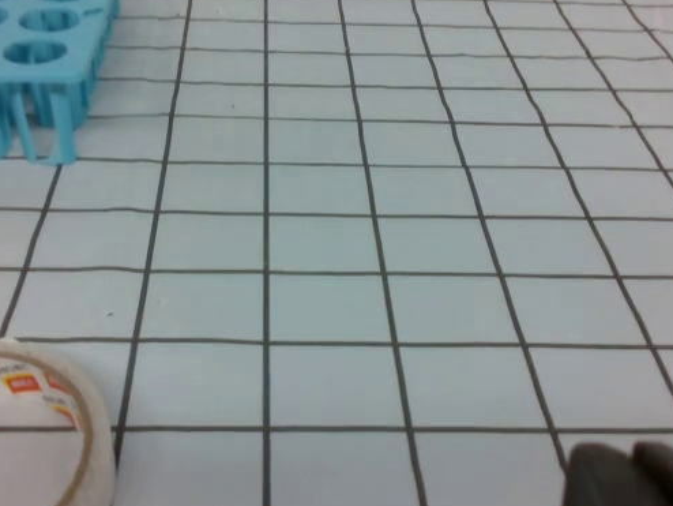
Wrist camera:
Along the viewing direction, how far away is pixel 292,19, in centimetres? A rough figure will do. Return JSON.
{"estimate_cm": 51}
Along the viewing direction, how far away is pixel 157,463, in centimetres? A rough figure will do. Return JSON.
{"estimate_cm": 26}
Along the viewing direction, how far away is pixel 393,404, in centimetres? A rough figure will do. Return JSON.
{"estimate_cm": 28}
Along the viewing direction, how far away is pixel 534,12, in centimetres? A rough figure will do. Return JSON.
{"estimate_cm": 54}
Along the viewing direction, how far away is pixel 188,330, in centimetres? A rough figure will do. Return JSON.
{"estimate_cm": 30}
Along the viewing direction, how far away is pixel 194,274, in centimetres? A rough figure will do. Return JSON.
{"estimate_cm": 33}
